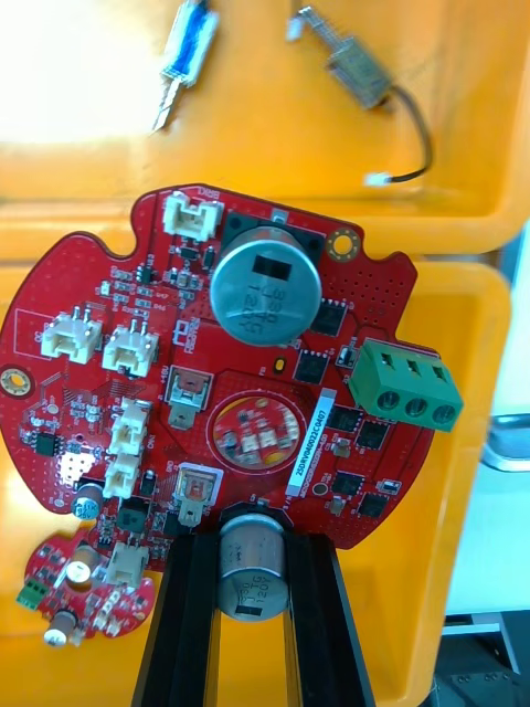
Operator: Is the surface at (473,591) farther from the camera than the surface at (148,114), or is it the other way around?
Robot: surface at (473,591)
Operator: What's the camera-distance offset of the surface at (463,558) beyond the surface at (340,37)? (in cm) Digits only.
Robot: 13.4
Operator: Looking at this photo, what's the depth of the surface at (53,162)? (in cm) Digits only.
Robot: 21.5
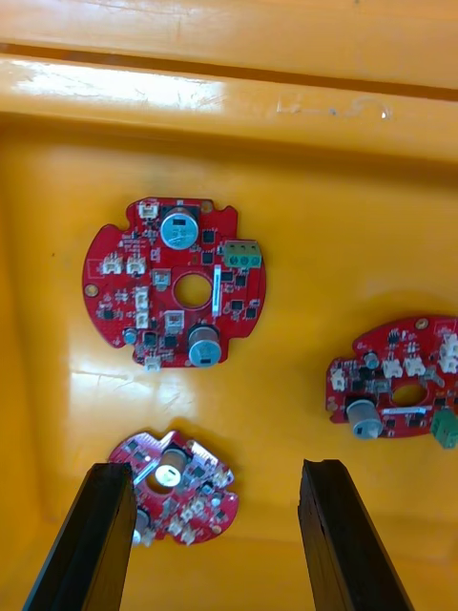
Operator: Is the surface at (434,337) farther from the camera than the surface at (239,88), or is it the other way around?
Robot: surface at (434,337)
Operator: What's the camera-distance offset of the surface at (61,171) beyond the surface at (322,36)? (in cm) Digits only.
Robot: 7.9
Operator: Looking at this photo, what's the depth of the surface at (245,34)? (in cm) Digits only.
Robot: 9.9
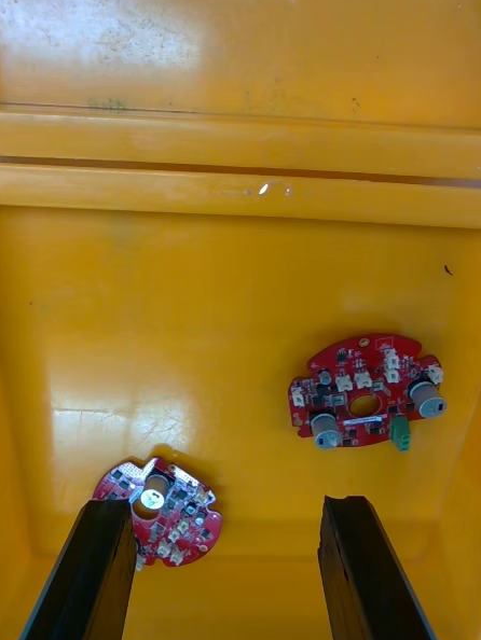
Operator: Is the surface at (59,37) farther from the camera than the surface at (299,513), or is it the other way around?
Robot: surface at (299,513)
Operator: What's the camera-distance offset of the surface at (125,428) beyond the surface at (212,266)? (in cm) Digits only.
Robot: 4.3
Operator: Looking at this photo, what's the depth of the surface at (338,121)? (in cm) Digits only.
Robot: 20.6
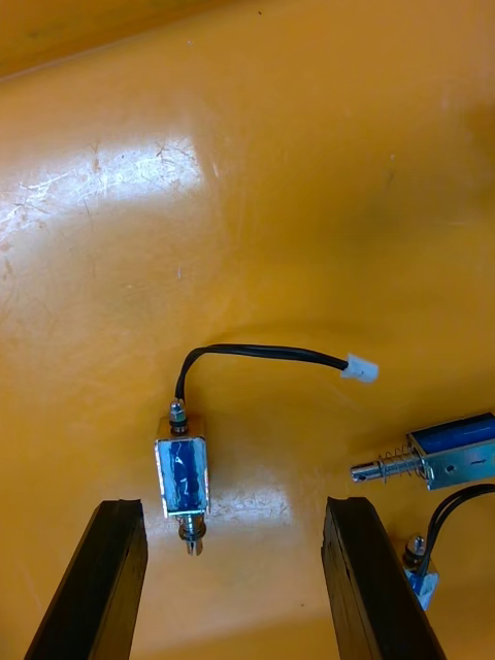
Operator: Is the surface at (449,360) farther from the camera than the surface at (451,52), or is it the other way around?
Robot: surface at (449,360)
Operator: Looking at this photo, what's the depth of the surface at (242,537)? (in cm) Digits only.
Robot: 15.3
